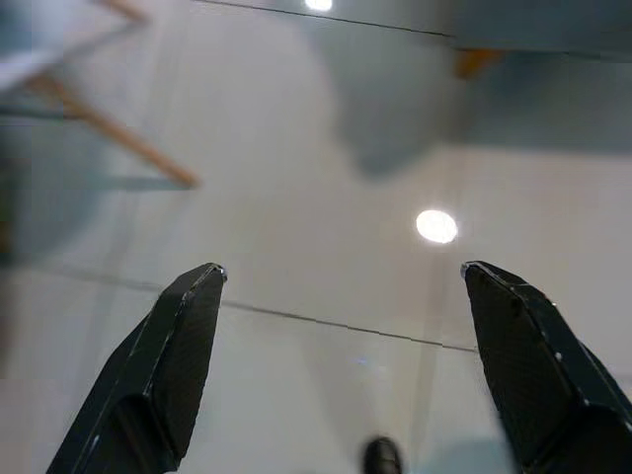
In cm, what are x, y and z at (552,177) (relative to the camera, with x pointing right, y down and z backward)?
(48.4, -12.1, -82.8)

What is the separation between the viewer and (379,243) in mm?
806

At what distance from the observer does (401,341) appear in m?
0.75

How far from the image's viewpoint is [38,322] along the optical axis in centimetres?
83.2

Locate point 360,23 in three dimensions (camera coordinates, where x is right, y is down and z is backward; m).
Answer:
(0.092, -0.466, -0.877)

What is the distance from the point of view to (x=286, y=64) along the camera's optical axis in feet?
2.83

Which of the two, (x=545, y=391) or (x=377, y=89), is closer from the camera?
(x=545, y=391)

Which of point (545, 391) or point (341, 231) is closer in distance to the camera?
point (545, 391)

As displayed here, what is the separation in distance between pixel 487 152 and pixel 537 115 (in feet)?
0.47

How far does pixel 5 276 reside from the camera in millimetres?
849

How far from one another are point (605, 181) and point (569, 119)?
0.15 metres

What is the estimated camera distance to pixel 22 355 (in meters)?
0.82

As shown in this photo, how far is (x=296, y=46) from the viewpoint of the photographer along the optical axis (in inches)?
34.16

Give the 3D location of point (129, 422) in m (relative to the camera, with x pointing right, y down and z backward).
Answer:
(-0.031, 0.031, -0.066)

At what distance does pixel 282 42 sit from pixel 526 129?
0.55 m

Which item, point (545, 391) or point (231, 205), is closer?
point (545, 391)

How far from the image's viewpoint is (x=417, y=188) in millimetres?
820

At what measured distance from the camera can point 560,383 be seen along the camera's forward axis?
2.72 inches

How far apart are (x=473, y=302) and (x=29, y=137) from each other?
1.06 m

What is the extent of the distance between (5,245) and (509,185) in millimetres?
1072

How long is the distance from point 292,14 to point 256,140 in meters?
0.30
